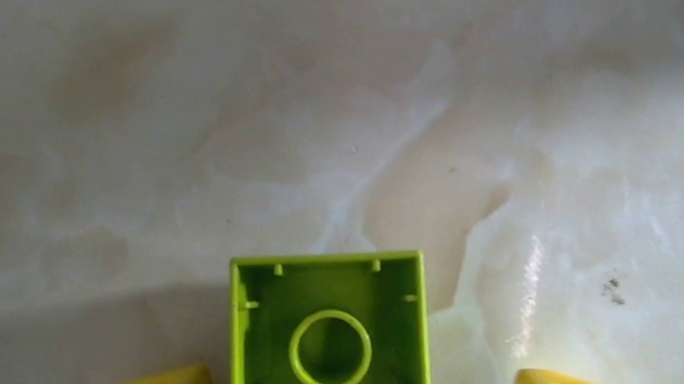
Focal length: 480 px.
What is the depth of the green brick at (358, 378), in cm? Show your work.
True size ≈ 3.1 cm
Opposite edges: (232, 379), (429, 378)
Size in pixels = sqrt((429 - 232)^2 + (379 - 378)^2) = 197 px
Distance from the camera = focal length * true size / size in pixels = 480 * 3.1 / 197 = 7.6 cm
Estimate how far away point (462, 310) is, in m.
0.10
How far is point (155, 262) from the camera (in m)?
0.10
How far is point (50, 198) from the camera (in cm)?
10.1
